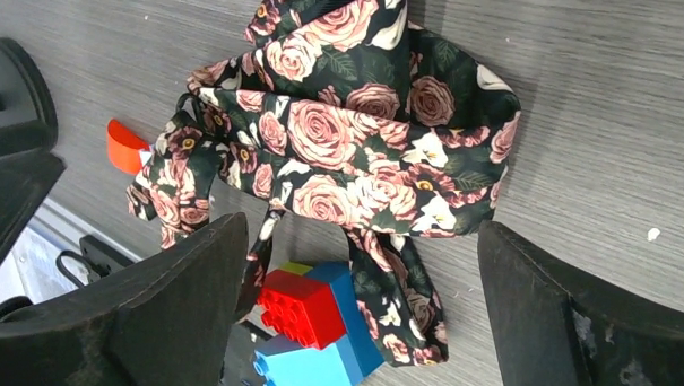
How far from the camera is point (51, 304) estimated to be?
0.09m

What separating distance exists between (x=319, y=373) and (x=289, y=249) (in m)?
0.08

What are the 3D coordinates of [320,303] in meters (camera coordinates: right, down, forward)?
(-0.011, 0.060, 0.271)

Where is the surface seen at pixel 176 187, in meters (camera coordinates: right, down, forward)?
(-0.088, -0.003, 0.267)

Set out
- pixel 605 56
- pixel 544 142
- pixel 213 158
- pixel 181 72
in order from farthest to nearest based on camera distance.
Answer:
pixel 181 72 > pixel 213 158 > pixel 544 142 > pixel 605 56

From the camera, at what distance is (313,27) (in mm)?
205

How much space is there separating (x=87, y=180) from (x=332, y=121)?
0.35 meters

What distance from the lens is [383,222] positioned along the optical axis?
0.703ft

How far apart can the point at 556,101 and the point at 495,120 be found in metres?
0.03

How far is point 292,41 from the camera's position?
0.21 metres

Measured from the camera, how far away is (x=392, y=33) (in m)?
0.19

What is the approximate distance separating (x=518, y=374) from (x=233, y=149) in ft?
0.69

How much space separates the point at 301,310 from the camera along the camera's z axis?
27.0 centimetres

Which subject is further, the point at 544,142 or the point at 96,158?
the point at 96,158

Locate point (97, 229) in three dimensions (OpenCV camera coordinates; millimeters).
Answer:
(-238, 35, 492)

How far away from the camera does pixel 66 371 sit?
6.5cm

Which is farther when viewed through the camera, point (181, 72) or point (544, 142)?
point (181, 72)

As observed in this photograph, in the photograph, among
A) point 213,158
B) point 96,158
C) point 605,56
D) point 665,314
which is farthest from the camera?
point 96,158

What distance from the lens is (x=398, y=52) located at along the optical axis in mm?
199

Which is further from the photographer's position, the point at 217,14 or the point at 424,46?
the point at 217,14

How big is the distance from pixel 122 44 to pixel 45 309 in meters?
0.31

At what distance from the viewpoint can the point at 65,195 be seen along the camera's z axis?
0.51 metres

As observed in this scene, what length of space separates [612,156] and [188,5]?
0.25 metres
